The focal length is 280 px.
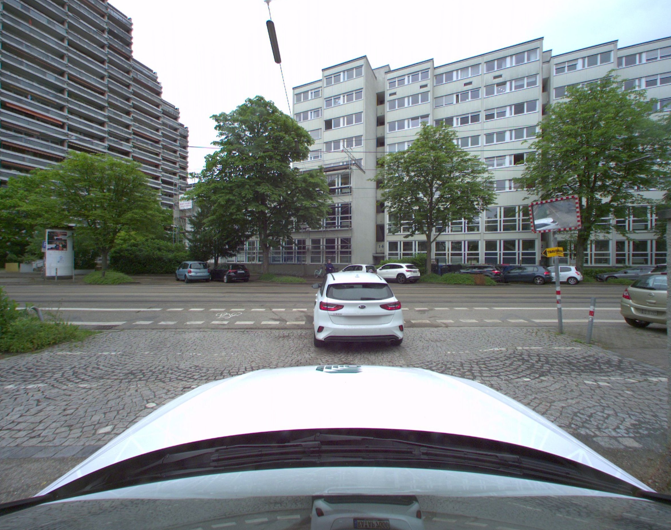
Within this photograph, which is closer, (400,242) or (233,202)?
(233,202)

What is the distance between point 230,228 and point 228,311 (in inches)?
741

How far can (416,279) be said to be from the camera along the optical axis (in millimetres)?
21124

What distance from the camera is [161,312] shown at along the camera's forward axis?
29.4 ft

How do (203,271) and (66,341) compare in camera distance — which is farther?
(203,271)

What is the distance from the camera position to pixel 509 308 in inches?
383

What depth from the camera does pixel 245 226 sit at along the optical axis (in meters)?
26.9

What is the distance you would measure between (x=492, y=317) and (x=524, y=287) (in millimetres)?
13078

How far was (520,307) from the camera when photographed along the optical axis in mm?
9850

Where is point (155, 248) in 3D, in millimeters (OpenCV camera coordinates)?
(-19109, -1711, 29194)

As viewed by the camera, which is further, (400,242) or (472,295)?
(400,242)

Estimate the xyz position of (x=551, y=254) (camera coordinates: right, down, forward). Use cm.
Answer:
(504, -25, 644)

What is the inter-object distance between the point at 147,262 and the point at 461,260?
33.8 metres

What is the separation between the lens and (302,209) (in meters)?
22.4

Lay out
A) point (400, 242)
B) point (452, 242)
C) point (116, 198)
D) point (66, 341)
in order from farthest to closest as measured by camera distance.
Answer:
point (452, 242), point (400, 242), point (116, 198), point (66, 341)

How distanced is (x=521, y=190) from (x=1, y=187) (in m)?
69.5

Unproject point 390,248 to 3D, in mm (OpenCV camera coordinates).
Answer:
(7192, -2241, 36370)

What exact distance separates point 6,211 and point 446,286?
156 ft

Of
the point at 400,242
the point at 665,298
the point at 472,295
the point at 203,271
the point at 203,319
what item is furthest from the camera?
the point at 400,242

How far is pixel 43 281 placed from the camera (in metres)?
20.0

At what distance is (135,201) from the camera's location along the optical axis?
75.7ft

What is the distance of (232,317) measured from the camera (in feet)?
27.4

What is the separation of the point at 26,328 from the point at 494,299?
1435 centimetres
